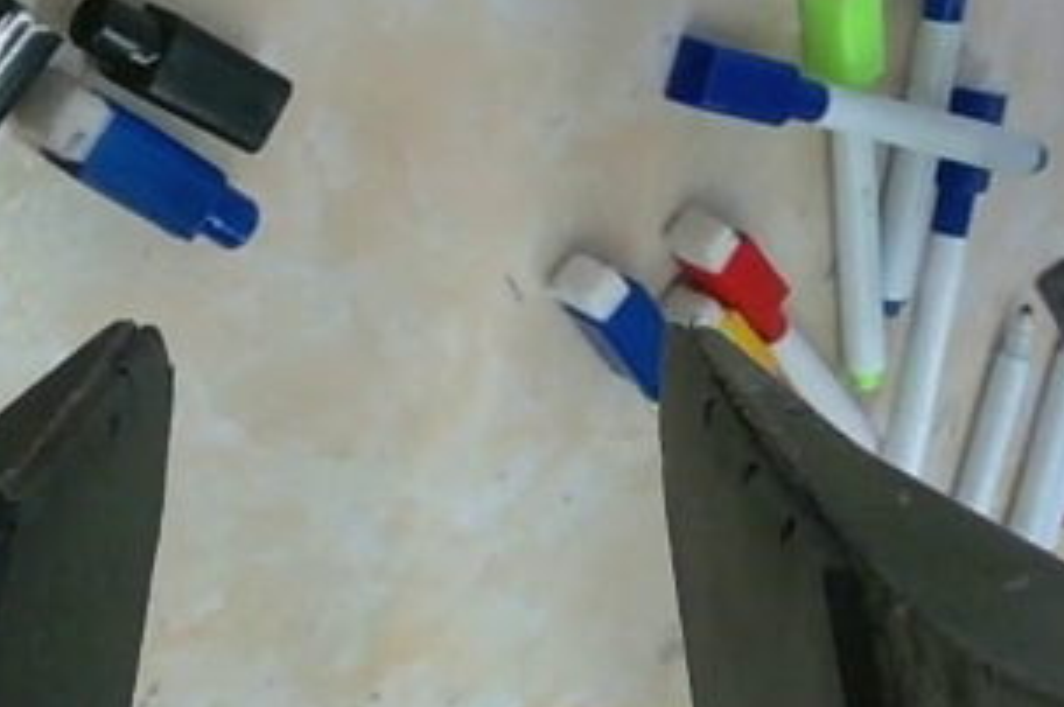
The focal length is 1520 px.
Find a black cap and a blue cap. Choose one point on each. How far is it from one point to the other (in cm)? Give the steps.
Black cap: pixel (141, 40), depth ≈ 21.1 cm
Blue cap: pixel (141, 169), depth ≈ 21.4 cm
Gap across the image ≈ 1.8 cm
Depth gap = 21.4 - 21.1 = 0.3 cm
Total distance = √(gap across the image² + depth gap²) = √(1.8² + 0.3²) = 1.8 cm
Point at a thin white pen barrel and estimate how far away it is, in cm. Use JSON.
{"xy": [936, 40], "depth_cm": 33.4}
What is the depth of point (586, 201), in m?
0.291
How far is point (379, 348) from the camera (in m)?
0.269
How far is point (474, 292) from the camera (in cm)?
27.9
